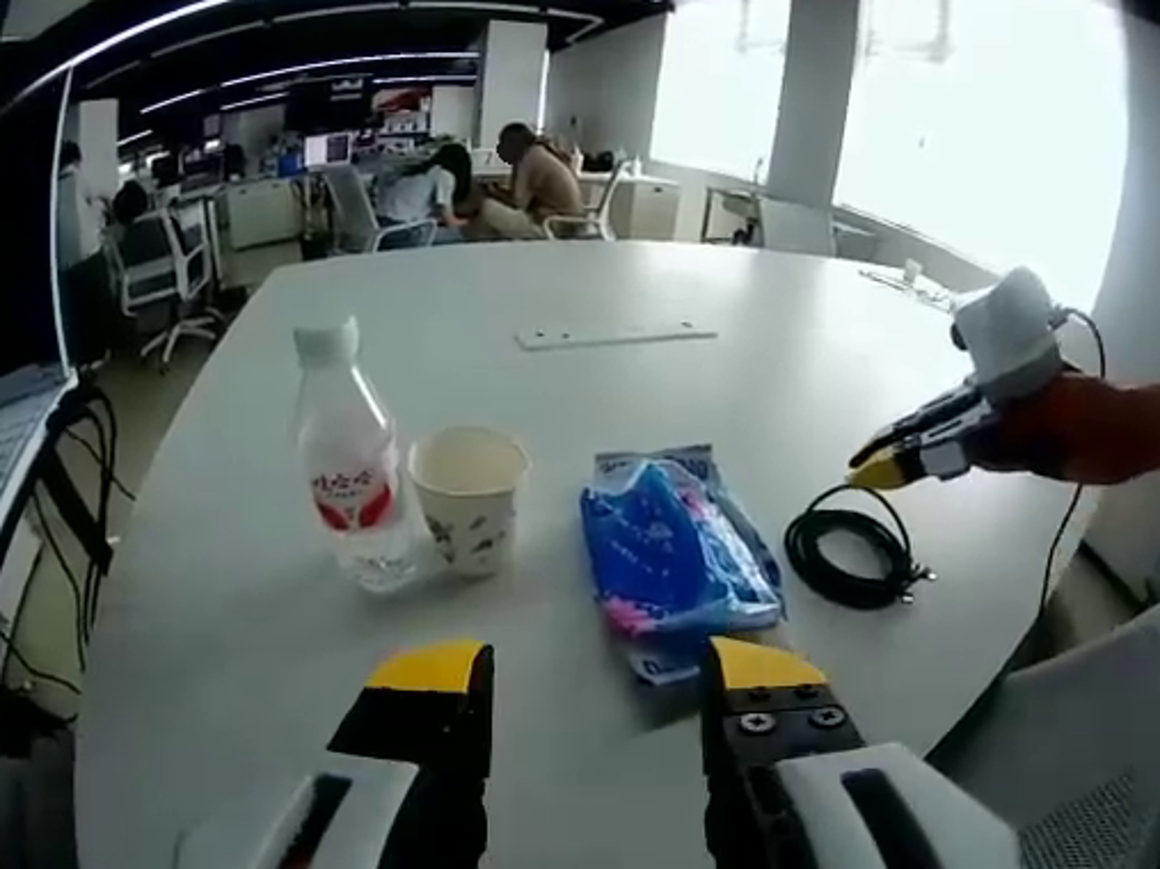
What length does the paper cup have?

9.4 cm.

